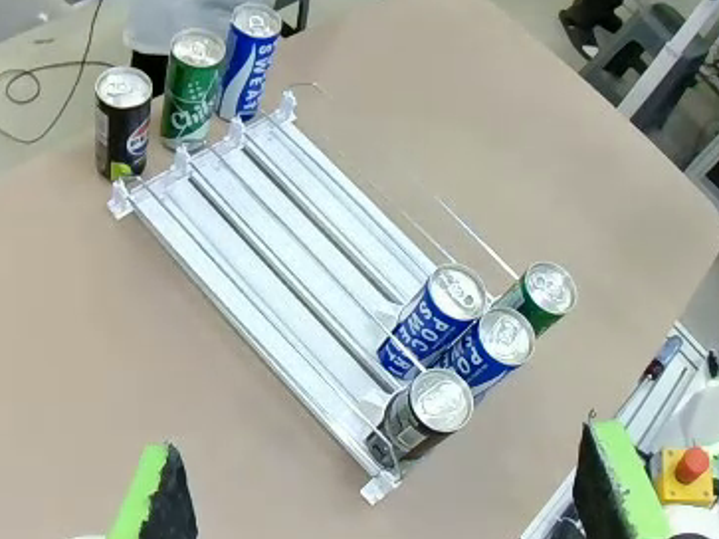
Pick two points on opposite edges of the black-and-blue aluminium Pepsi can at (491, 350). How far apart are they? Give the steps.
True size ≈ 5.0 cm
Edges: (468, 327), (511, 371)
Size in the image = √((511 − 468)² + (371 − 327)²) = 62 px
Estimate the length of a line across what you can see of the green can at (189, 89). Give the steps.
True size ≈ 4.9 cm
Edges: (167, 86), (216, 93)
Size in the image = √((216 − 167)² + (93 − 86)²) = 49 px
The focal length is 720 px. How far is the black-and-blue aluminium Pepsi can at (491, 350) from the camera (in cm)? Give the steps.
Distance from the camera = focal length × true size / size in the image = 720 × 5.0 / 62 = 58.1 cm
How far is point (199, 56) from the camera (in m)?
0.646
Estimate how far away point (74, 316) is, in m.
0.620
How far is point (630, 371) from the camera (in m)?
0.767
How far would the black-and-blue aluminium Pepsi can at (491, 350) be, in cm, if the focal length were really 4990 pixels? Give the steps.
Distance from the camera = focal length × true size / size in the image = 4990 × 5.0 / 62 = 402.4 cm
